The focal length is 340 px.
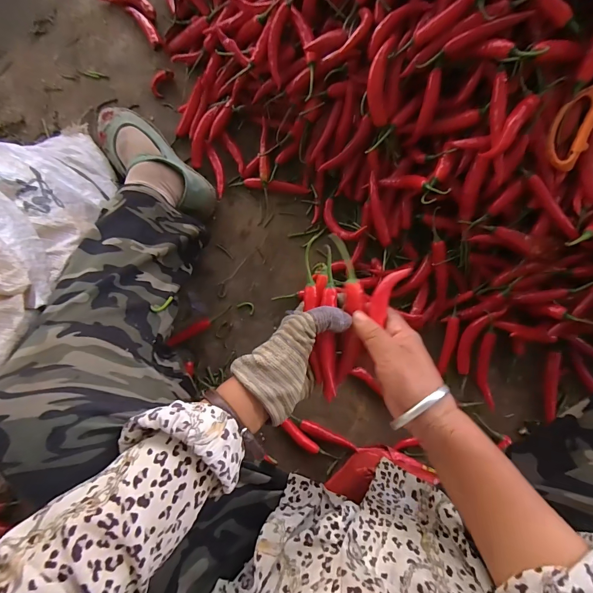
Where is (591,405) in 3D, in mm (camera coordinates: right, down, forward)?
(301, 111, 344)

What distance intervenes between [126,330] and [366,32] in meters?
0.42

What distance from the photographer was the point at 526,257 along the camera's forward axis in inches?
15.52

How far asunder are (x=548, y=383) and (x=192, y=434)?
469 mm

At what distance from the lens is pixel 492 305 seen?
448 millimetres

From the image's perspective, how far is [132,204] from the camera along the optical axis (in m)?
0.42

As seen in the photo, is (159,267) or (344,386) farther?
(344,386)

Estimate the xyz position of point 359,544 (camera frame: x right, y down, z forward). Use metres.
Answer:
(0.052, 0.202, 0.286)

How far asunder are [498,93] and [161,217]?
41.1 centimetres

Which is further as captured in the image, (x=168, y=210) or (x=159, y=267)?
(x=168, y=210)

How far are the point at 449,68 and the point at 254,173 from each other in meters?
0.29

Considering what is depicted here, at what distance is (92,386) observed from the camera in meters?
0.27

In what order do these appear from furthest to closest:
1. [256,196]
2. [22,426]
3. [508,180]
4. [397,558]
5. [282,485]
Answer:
[256,196] > [508,180] > [282,485] > [397,558] > [22,426]

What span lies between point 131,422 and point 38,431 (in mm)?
59

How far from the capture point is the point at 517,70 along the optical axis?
353 millimetres

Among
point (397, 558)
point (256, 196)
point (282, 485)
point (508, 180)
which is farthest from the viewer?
point (256, 196)

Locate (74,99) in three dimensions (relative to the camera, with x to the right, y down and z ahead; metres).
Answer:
(-0.356, -0.317, 0.556)

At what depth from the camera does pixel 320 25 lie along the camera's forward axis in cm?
44.4

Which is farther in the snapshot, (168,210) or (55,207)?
(168,210)

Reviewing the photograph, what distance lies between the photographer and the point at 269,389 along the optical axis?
0.28 meters

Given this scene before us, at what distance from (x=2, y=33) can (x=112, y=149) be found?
0.947 feet

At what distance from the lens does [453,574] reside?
0.28 meters

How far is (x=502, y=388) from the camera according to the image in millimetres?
483
